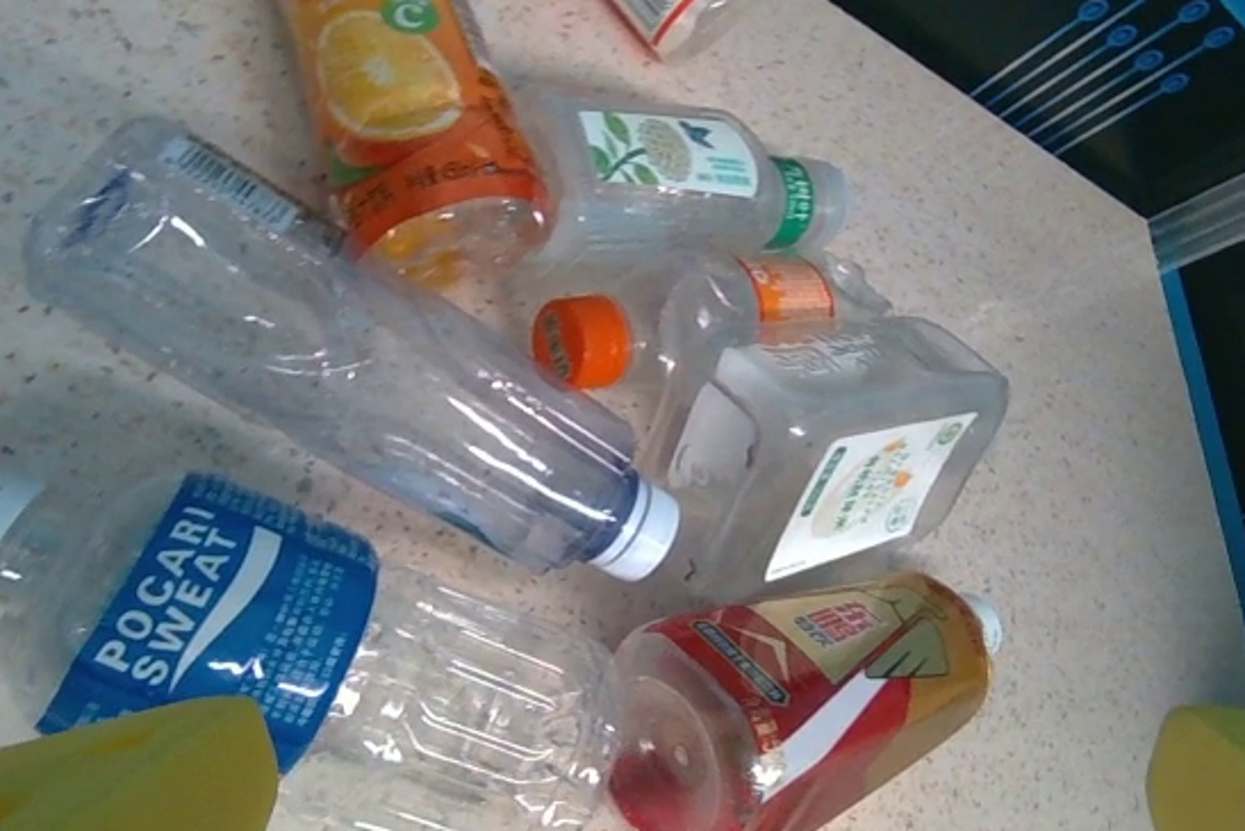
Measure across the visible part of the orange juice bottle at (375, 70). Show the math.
True size ≈ 5.2 cm
Edges: (309, 92), (480, 36)
Size in pixels = √((480 - 309)² + (92 - 36)²) = 180 px
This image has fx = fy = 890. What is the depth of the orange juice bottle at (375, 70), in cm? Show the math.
Depth = focal length × true size / size in pixels = 890 × 5.2 / 180 = 25.7 cm
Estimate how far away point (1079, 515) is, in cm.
52.7
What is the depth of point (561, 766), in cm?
21.3
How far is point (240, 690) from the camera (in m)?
0.175
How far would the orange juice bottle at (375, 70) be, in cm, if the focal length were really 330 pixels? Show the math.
Depth = focal length × true size / size in pixels = 330 × 5.2 / 180 = 9.5 cm
